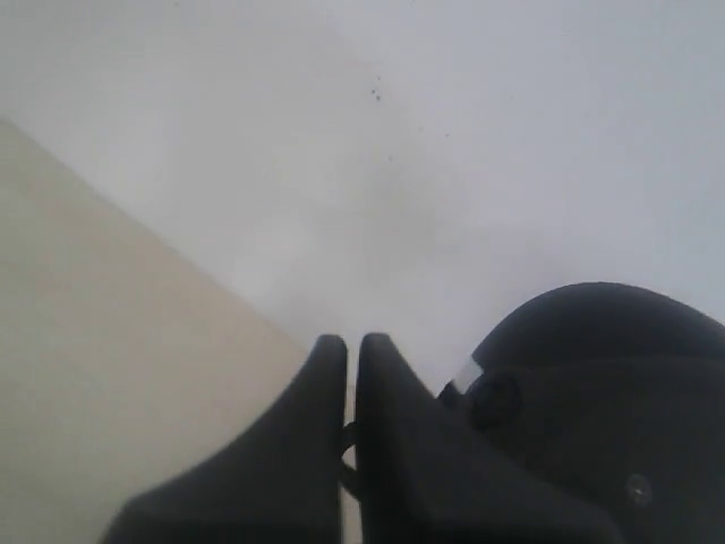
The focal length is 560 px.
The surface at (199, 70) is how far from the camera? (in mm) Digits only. 609
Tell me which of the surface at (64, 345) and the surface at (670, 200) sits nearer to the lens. surface at (64, 345)
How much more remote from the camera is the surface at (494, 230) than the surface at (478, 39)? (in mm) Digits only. 100
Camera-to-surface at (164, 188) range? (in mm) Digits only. 686
